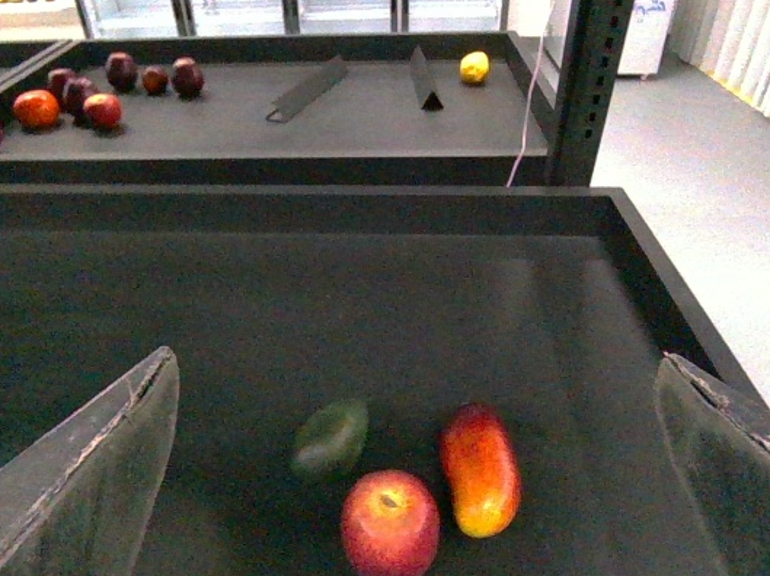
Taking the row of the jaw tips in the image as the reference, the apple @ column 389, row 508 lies below it.
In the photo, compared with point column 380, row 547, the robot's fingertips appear higher.
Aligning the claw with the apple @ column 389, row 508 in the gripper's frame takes 1 cm right and 33 cm down.
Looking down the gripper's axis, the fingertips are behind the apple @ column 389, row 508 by 20 cm.
